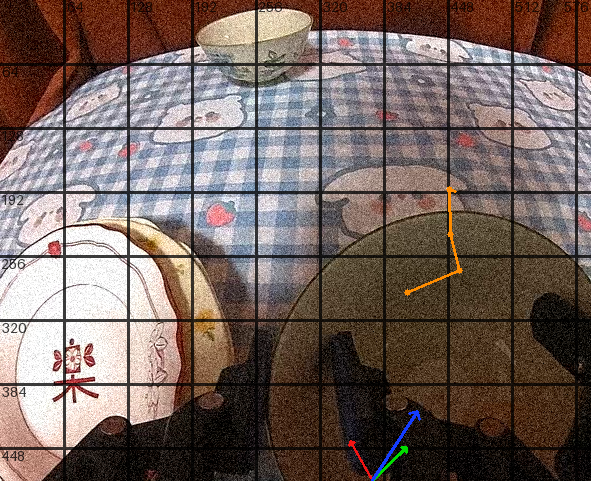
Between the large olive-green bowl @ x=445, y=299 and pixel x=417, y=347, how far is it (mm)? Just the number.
25
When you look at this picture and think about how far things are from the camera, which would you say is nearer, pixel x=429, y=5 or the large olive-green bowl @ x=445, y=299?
large olive-green bowl @ x=445, y=299
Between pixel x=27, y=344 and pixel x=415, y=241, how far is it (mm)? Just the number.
244
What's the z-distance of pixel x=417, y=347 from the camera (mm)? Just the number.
128
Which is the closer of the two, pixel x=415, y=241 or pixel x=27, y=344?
pixel x=415, y=241
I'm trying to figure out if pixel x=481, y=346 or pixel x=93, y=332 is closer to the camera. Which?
pixel x=481, y=346
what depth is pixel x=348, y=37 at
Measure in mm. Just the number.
398
